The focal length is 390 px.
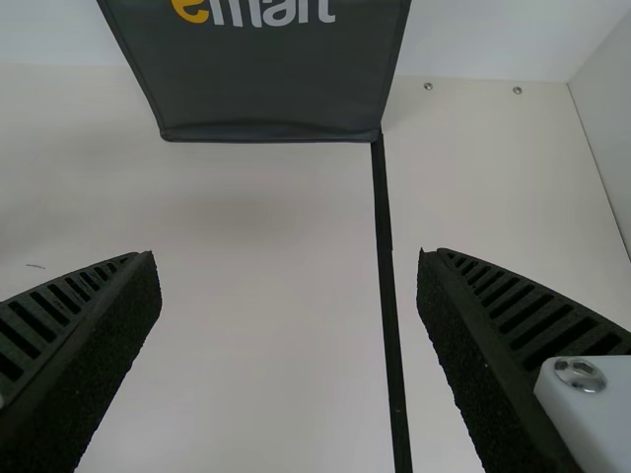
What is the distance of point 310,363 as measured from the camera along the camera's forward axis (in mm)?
412

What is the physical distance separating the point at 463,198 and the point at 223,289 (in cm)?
32.6

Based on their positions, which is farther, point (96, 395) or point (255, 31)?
point (255, 31)

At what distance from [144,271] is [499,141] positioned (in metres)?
0.560

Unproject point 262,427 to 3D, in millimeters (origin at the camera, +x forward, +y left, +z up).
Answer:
(384, 53, -191)

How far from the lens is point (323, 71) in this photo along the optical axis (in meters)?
0.421

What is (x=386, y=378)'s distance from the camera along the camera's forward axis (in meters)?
0.409

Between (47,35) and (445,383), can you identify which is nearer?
(445,383)

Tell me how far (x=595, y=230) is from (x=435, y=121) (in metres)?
0.256

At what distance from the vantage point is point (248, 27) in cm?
36.2

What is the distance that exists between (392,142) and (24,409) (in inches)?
20.79

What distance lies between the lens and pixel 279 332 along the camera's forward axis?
42.4 cm

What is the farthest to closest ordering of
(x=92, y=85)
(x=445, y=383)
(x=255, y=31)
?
1. (x=92, y=85)
2. (x=445, y=383)
3. (x=255, y=31)

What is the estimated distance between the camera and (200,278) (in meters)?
0.446

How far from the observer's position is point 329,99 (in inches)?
18.16

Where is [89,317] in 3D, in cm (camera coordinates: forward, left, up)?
(8.2, 4.8, -1.7)

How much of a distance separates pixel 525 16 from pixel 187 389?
616 mm

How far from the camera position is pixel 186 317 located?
1.400 ft

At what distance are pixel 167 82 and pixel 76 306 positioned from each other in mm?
416

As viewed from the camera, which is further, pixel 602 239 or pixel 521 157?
pixel 521 157

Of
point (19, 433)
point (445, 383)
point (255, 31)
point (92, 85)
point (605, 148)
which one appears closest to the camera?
point (19, 433)

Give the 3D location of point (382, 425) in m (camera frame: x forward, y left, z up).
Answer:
(0.390, -0.067, -0.192)

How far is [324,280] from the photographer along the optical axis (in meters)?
0.452
